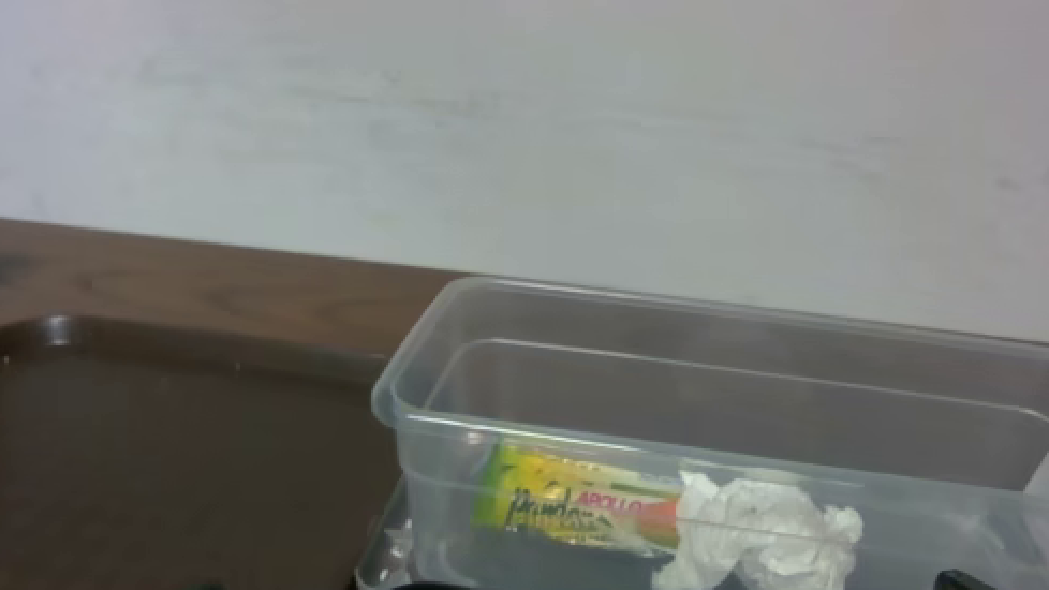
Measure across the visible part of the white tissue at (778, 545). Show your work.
True span ≈ 6.5 cm
Endpoints: (678, 532), (853, 555)
Span in pixels = √((853 - 678)² + (555 - 532)²) = 177 px
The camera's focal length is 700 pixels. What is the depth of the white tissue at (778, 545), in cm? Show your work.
Distance from the camera = focal length · true span / span in pixels = 700 · 6.5 / 177 = 25.7 cm
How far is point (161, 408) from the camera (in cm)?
40.3
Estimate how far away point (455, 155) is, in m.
0.58
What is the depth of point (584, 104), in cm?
54.8
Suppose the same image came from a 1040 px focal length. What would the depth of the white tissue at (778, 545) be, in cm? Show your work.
Distance from the camera = focal length · true span / span in pixels = 1040 · 6.5 / 177 = 38.2 cm
